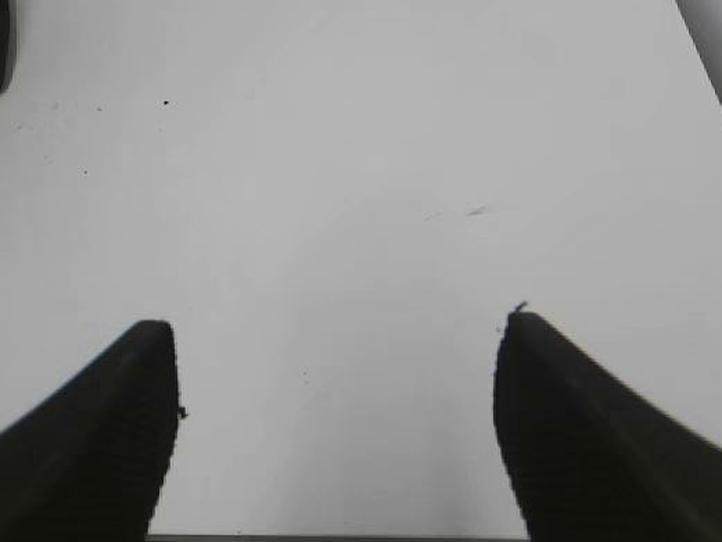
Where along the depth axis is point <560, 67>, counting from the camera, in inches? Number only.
18.2

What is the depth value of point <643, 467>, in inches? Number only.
3.0

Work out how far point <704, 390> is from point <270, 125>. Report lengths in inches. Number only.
11.3

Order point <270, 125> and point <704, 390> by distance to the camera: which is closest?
point <704, 390>

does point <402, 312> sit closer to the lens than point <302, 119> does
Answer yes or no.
yes

